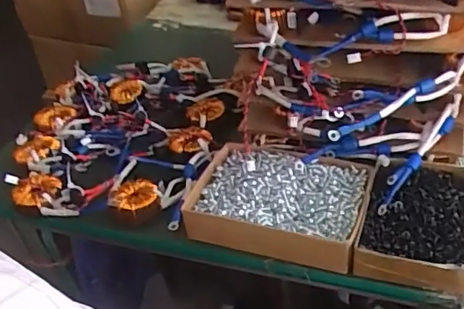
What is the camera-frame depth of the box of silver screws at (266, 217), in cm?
64.5
